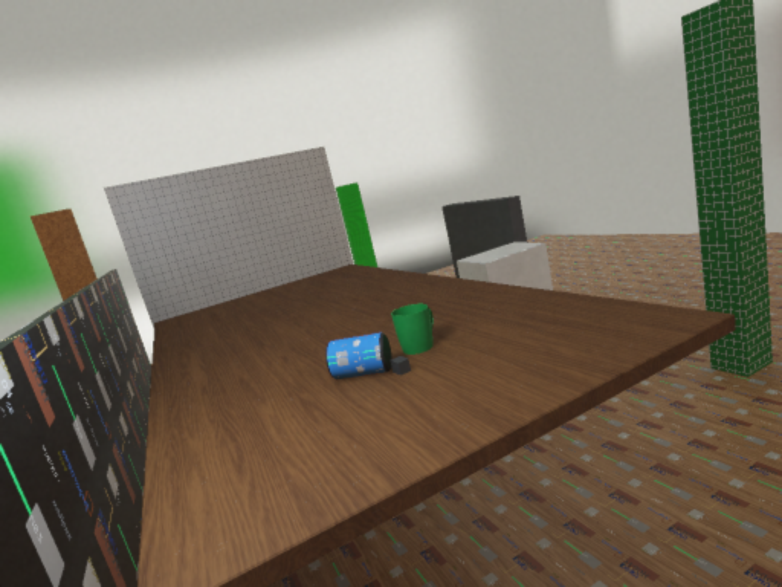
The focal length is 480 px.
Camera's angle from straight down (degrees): 77
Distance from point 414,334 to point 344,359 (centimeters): 15
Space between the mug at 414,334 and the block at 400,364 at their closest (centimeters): 6
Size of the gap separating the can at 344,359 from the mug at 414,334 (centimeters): 4
